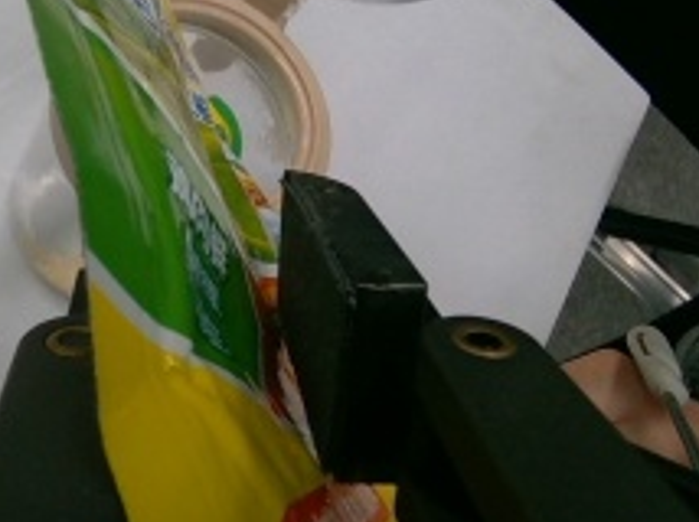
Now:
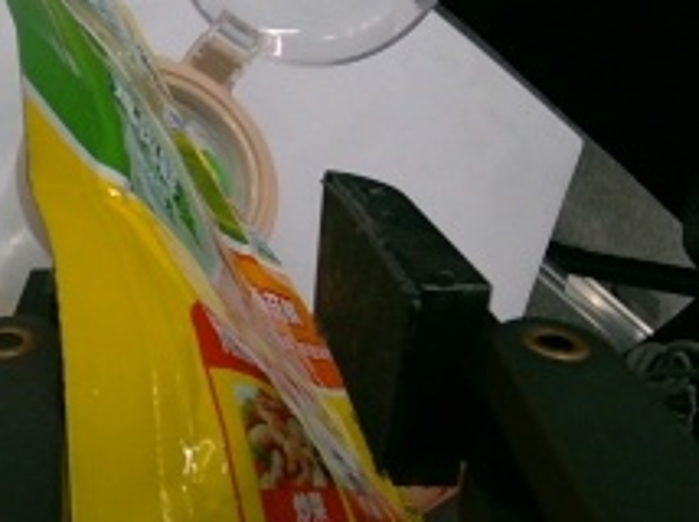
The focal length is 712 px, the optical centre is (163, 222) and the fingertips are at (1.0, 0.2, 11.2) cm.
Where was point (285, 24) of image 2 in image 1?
out of view
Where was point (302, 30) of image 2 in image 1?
out of view
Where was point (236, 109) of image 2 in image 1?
[289, 48]
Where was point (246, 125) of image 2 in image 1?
[299, 66]
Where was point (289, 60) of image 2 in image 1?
out of view
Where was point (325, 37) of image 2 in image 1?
out of view
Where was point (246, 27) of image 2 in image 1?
out of view
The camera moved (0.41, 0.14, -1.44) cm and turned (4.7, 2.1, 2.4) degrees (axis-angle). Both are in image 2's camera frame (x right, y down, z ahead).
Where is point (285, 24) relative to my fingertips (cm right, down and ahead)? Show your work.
In image 1: out of view, so can't triangulate
Depth by eye ~ 22.0 cm
Right of the camera = (x - centre x) * depth / focal length = (285 - 163) * 22.0 / 712 = 3.8 cm
Down from the camera = (y - centre y) * depth / focal length = (24 - 222) * 22.0 / 712 = -6.1 cm
Offset = (right, down, depth) - fingertips = (3.8, -6.1, 22.0) - (1.0, 0.2, 11.2) = (2.8, -6.3, 10.8) cm
Between the fingers? no
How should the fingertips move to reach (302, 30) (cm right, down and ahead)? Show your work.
In image 1: out of view, so can't triangulate
Depth by eye ~ 21.9 cm
Right of the camera = (x - centre x) * depth / focal length = (302 - 163) * 21.9 / 712 = 4.3 cm
Down from the camera = (y - centre y) * depth / focal length = (30 - 222) * 21.9 / 712 = -5.9 cm
Offset = (right, down, depth) - fingertips = (4.3, -5.9, 21.9) - (1.0, 0.2, 11.2) = (3.3, -6.1, 10.7) cm
Between the fingers? no
